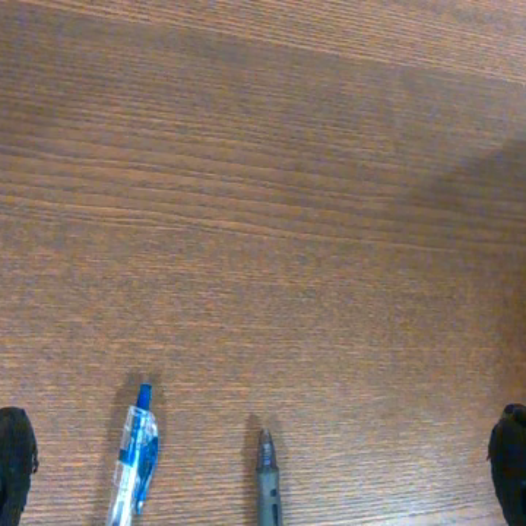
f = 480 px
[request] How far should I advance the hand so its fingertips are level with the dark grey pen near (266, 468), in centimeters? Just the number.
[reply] 8.3
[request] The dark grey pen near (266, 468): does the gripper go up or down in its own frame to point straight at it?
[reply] down
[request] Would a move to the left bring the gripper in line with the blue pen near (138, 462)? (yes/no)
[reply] Yes.
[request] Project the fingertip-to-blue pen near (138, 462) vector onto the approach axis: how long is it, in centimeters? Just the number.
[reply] 7.4
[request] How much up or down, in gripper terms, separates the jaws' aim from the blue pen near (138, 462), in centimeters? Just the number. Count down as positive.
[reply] +9.3
